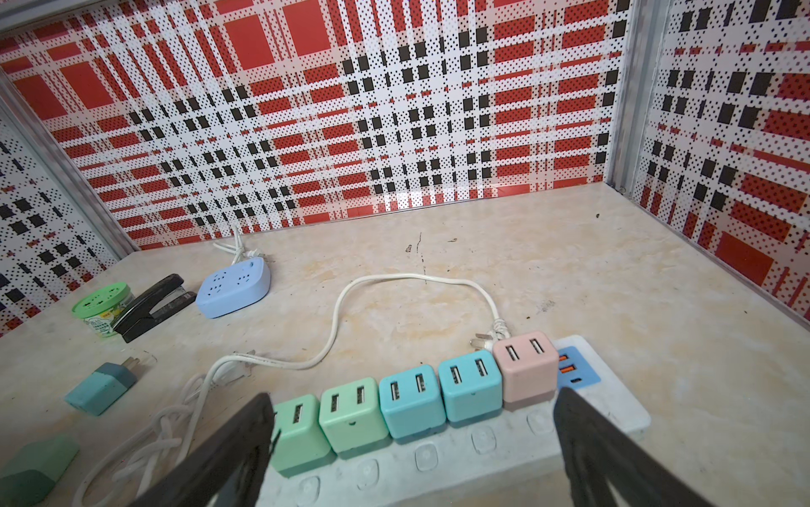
the teal plug at pixel column 111, row 381 left-right relation to gripper:
Left
forward distance from the fingertips along the tool axis to the white power strip at pixel column 476, row 458:
4.9 cm
required lateral move for the white power strip at pixel column 476, row 458:
Right
Wrist-cam up/down from the tool axis toward the white power strip at pixel column 476, row 458:
Down
